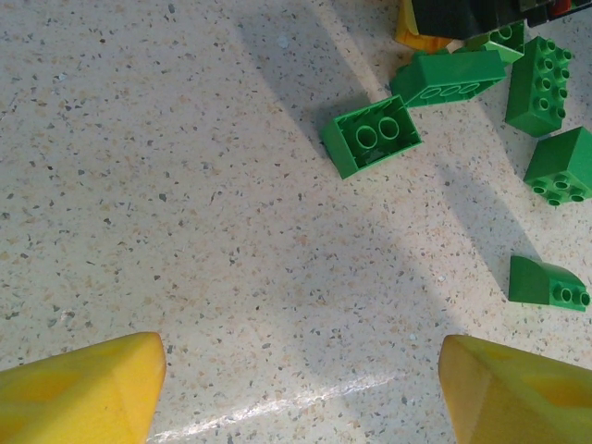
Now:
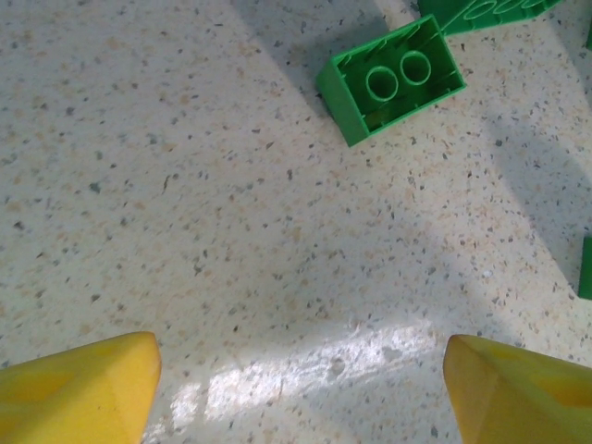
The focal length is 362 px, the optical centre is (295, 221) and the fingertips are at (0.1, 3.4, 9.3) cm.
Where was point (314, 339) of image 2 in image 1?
[315, 320]
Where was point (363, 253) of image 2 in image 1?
[351, 257]
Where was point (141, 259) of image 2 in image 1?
[192, 251]
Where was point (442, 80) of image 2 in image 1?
[406, 137]
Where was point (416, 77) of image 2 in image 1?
[389, 134]
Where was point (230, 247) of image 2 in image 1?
[256, 246]
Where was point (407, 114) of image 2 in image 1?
[383, 158]
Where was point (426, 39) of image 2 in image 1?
[396, 109]
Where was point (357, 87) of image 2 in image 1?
[349, 138]
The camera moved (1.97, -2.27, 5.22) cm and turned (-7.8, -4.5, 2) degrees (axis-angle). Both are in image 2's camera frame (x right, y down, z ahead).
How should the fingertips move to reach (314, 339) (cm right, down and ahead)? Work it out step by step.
Same point in image 1: (315, 320)
Lens distortion: small
Without the rotation = (315, 320) rotated by (7.8, 4.5, -2) degrees = (345, 268)
Shift in y = 268 - 339 = -71 px
Pixels from centre = 268 - 221 = 47 px
Depth = (focal length × move down - pixels from centre × move ahead) / shift = (362 × (-2.27) - 47 × 5.22) / (-71) = (-821.74 - 245.34) / (-71) = -1067.08 / (-71) = 15.0 cm
Right of the camera = (x - centre x) × depth / focal length = (314 - 295) × 15.0 / 362 = 0.8 cm
Down from the camera = (y - centre y) × depth / focal length = (339 - 221) × 15.0 / 362 = 4.9 cm
Offset = (right, down, depth) - fingertips = (0.8, 4.9, 15.0) - (0.1, 3.4, 9.3) = (0.7, 1.5, 5.7) cm
Would closing now pinch that exact spot? no
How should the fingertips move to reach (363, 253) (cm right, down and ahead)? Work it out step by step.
Same point in image 1: (351, 257)
Lens distortion: small
Without the rotation = (351, 257) rotated by (7.8, 4.5, -2) degrees = (381, 205)
Shift in y = 205 - 253 = -48 px
Pixels from centre = 205 - 221 = -16 px
Depth = (focal length × move down - pixels from centre × move ahead) / shift = (362 × (-2.27) - (-16) × 5.22) / (-48) = (-821.74 - (-83.52)) / (-48) = -738.22 / (-48) = 15.4 cm
Right of the camera = (x - centre x) × depth / focal length = (363 - 295) × 15.4 / 362 = 2.9 cm
Down from the camera = (y - centre y) × depth / focal length = (253 - 221) × 15.4 / 362 = 1.4 cm
Offset = (right, down, depth) - fingertips = (2.9, 1.4, 15.4) - (0.1, 3.4, 9.3) = (2.8, -2.0, 6.1) cm
Would closing now pinch that exact spot? no
